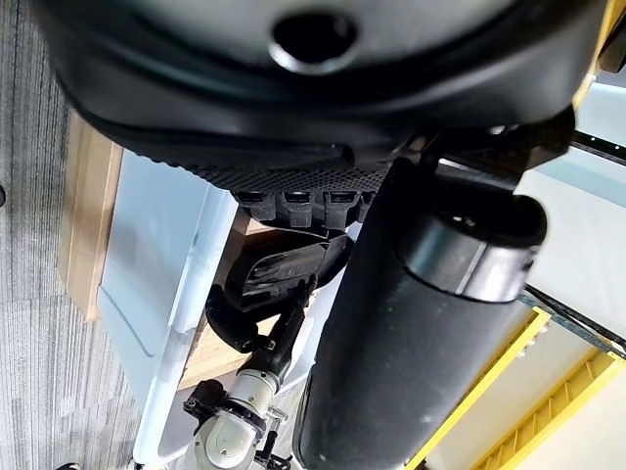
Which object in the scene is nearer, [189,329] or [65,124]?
[189,329]

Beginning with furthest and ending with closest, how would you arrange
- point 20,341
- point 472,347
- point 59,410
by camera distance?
point 59,410 → point 20,341 → point 472,347

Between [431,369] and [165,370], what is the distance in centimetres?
37.2

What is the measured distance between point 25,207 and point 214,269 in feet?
1.54

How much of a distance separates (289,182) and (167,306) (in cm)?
34.0

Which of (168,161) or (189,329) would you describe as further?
(189,329)

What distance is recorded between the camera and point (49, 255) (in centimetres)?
57.8

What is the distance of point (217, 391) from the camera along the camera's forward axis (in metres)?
0.31

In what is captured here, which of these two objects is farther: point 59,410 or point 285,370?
point 59,410

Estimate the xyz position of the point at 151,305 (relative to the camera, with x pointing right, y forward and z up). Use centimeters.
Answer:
(-23.0, 38.3, -7.2)

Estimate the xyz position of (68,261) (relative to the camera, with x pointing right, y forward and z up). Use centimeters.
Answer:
(-50.3, 56.8, -2.3)

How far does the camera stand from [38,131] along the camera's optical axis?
471 mm

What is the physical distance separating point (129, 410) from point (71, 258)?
2.185ft

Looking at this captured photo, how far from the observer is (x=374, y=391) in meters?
0.07

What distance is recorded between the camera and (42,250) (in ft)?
1.85

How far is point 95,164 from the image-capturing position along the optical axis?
49.0cm

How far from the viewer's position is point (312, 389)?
8.9 cm

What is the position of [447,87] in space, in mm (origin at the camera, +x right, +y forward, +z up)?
(17, 42, 23)

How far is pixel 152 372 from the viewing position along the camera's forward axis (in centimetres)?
36.3

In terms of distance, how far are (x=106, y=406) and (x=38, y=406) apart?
18.7 centimetres

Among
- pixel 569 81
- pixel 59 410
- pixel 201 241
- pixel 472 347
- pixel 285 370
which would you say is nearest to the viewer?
pixel 569 81

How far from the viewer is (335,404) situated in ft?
0.26

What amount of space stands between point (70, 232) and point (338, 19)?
0.71 meters
